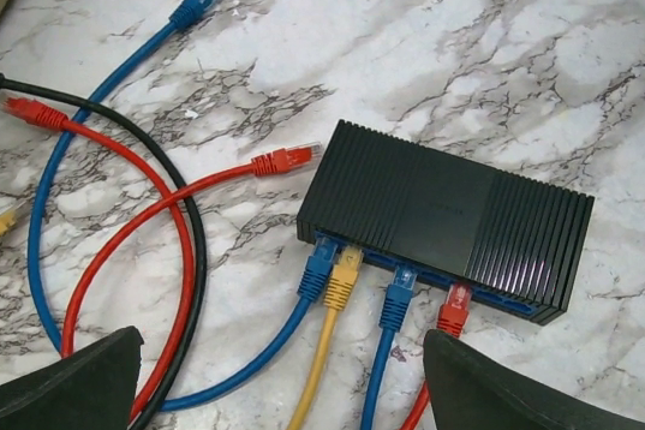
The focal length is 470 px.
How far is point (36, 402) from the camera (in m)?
0.09
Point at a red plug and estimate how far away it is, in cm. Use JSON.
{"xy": [33, 112], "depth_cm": 28.8}
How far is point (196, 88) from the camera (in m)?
0.31
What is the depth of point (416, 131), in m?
0.29
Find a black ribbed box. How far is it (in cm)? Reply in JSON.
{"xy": [500, 232], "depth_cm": 23.5}
